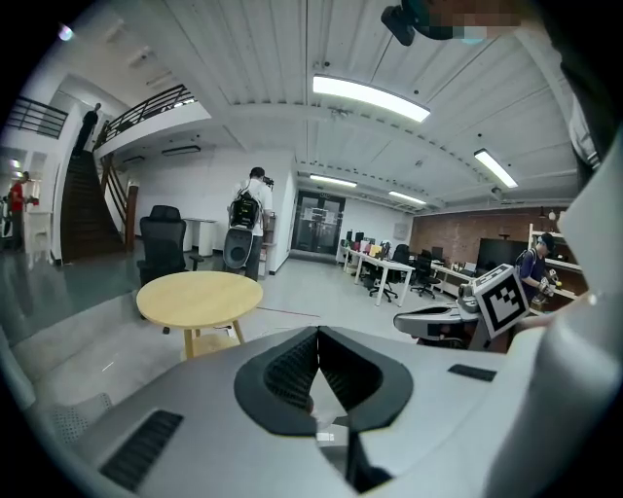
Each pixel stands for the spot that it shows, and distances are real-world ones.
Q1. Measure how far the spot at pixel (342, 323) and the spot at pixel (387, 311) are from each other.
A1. 0.95 m

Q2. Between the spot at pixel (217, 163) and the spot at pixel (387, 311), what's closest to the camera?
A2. the spot at pixel (387, 311)

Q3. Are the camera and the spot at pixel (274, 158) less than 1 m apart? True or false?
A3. false

